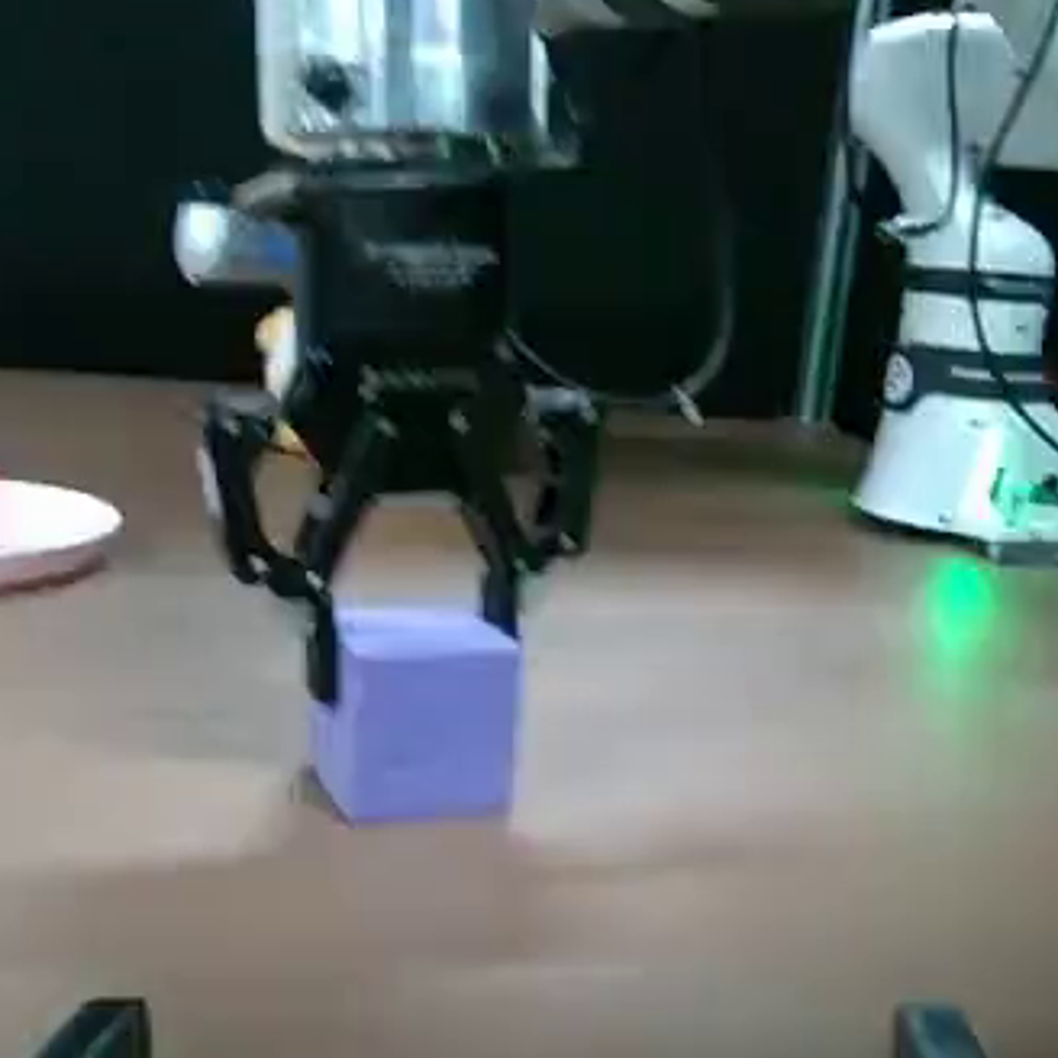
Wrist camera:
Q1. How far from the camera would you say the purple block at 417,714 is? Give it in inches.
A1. 16.4 inches.

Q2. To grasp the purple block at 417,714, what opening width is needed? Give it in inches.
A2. Probably around 2.9 inches.

